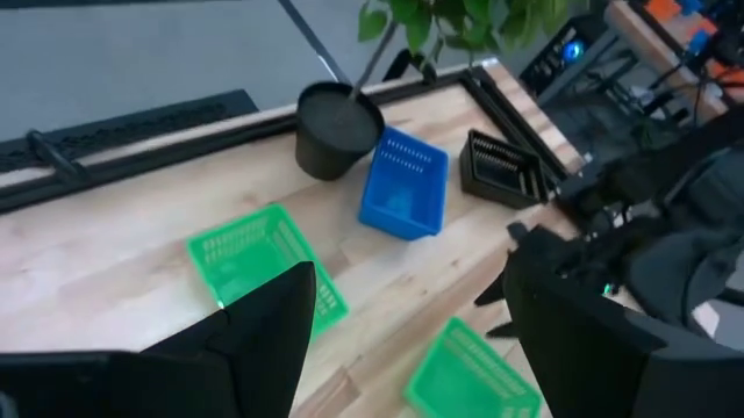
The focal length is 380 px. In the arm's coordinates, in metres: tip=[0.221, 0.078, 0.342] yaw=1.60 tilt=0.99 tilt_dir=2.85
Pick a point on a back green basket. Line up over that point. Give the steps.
Back green basket: pixel (249, 250)
Going straight down, the gripper lands at: (236, 400)
Error right in the picture ≈ -0.017 m (as if seen from straight overhead; perspective puts the point's pixel right of the landing spot)
Error up in the picture ≈ 0.164 m
Picture right, in the arm's axes = (cos(yaw), sin(yaw)) = (cos(1.60), sin(1.60)) = (-0.029, 1.000)
Picture up, in the arm's axes = (-sin(yaw), cos(yaw)) = (-1.000, -0.029)
Move = error right × picture right + error up × picture up = -0.017 × (-0.029, 1.000) + 0.164 × (-1.000, -0.029) = (-0.164, -0.022) m
Goal = tip + move = (0.221, 0.078) + (-0.164, -0.022) = (0.057, 0.056) m
Length of the move = √((-0.164)² + (-0.022)²) = 0.165 m
Lined up already (within 0.02 m)? 0.165 ≥ 0.02, so no
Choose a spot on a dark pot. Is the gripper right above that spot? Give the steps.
Dark pot: pixel (340, 123)
Going straight down, the gripper lands at: (236, 400)
Error right in the picture ≈ 0.058 m
Error up in the picture ≈ 0.330 m
Picture right, in the arm's axes = (cos(yaw), sin(yaw)) = (cos(1.60), sin(1.60)) = (-0.029, 1.000)
Picture up, in the arm's axes = (-sin(yaw), cos(yaw)) = (-1.000, -0.029)
Move = error right × picture right + error up × picture up = 0.058 × (-0.029, 1.000) + 0.330 × (-1.000, -0.029) = (-0.332, 0.048) m
Goal = tip + move = (0.221, 0.078) + (-0.332, 0.048) = (-0.111, 0.126) m
Length of the move = √((-0.332)² + 0.048²) = 0.335 m
Lined up (within 0.02 m)? 0.335 ≥ 0.02, so no
